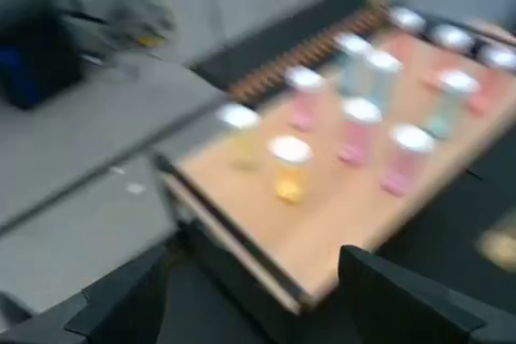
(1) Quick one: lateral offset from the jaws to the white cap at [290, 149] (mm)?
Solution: I'd say 42 mm to the right.
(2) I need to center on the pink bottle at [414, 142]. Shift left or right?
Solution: The pink bottle at [414, 142]? right.
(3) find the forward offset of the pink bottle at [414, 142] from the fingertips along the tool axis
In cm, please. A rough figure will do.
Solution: It's 19 cm.
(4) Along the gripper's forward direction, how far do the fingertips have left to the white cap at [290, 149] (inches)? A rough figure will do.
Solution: Roughly 8 in ahead of the tips.
